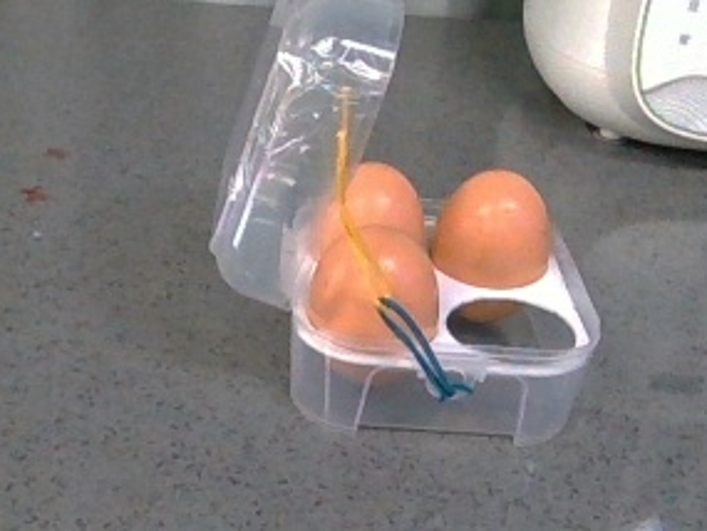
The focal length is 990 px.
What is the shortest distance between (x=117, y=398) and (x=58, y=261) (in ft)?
0.316

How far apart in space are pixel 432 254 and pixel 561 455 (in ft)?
0.278

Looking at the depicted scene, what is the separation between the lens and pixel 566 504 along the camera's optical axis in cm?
30.6

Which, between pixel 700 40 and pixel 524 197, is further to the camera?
pixel 700 40

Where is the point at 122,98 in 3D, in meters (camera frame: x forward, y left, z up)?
(0.575, 0.136, 0.098)

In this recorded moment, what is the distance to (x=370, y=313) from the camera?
12.00 inches

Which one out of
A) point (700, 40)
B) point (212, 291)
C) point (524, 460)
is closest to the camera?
point (524, 460)

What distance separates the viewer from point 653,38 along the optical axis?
503 mm

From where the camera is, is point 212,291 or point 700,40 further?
point 700,40

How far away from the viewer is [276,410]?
1.080 feet

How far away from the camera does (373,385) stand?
1.029 feet

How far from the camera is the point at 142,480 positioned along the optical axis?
0.291 m

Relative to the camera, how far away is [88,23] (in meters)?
0.706

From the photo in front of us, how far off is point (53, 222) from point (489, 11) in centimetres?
44.9

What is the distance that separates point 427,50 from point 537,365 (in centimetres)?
44.3

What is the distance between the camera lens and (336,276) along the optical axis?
30.9 centimetres

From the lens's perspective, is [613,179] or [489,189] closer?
[489,189]

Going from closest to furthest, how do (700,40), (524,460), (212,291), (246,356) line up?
(524,460) → (246,356) → (212,291) → (700,40)

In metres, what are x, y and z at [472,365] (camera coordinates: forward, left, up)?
(0.308, -0.036, -0.031)

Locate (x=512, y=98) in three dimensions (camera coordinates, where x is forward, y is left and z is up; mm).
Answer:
(639, -97, 104)

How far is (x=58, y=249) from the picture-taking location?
40.8 cm

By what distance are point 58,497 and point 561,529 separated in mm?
149

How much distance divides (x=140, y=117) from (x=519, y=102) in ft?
0.772
